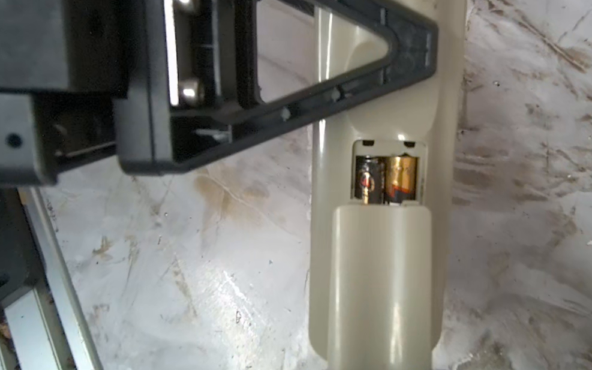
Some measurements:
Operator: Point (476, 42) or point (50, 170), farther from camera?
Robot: Point (476, 42)
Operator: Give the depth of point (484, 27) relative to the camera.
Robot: 24.2 cm
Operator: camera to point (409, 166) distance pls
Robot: 12.6 cm
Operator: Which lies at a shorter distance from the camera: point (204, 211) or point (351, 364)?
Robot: Point (351, 364)
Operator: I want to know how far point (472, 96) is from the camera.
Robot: 23.5 cm
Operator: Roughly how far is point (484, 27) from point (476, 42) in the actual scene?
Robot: 1.2 cm
